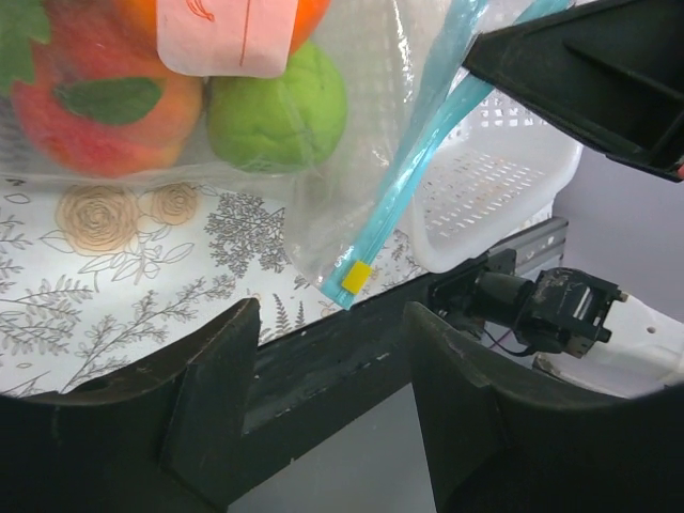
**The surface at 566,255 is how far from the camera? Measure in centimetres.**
approx. 72.8 cm

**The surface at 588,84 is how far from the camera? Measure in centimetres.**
approx. 16.0 cm

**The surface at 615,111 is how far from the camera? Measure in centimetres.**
approx. 16.3 cm

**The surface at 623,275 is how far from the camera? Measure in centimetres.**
approx. 66.6 cm

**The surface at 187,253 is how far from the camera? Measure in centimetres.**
approx. 25.7 cm

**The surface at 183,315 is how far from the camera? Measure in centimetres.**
approx. 26.3 cm

